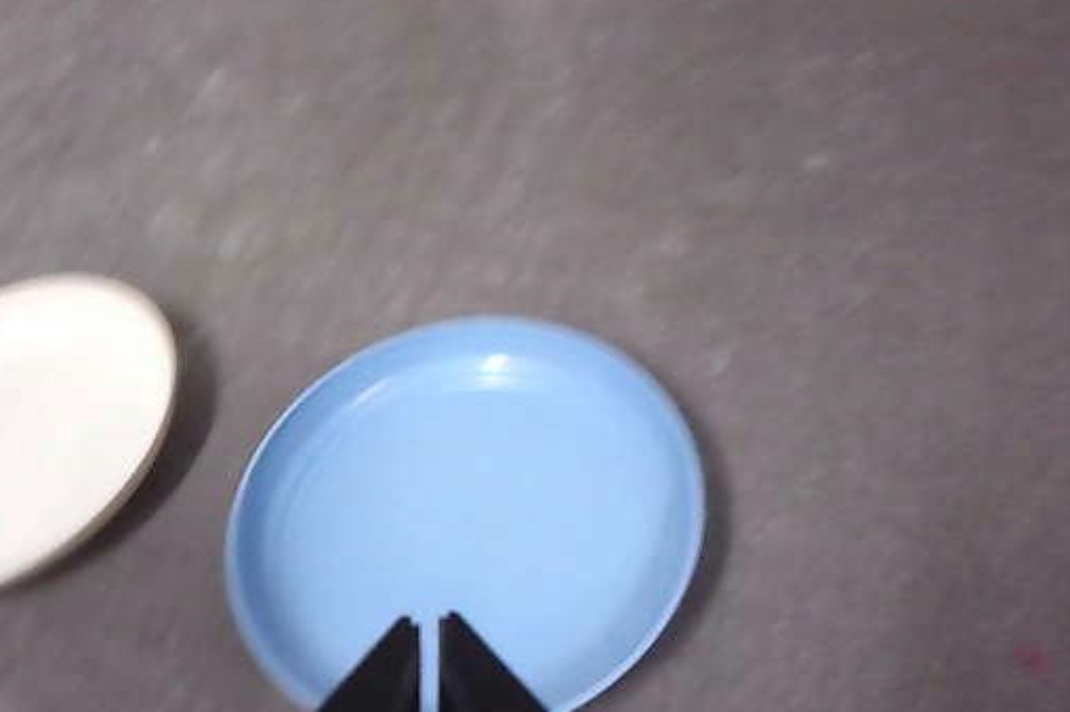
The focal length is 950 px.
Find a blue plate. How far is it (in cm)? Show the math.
Position in the image: (488, 469)
Opposite edges: (228, 579), (700, 474)
Size in pixels = √((700 − 228)² + (579 − 474)²) = 484 px
Actual size ≈ 19.9 cm
Depth = focal length × actual size ÷ size in pixels = 950 × 19.9 ÷ 484 = 39.1 cm
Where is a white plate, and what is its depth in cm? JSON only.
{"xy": [3, 433], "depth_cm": 51.2}
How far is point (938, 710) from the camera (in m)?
0.325
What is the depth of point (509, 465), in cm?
42.1
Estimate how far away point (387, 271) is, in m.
0.517
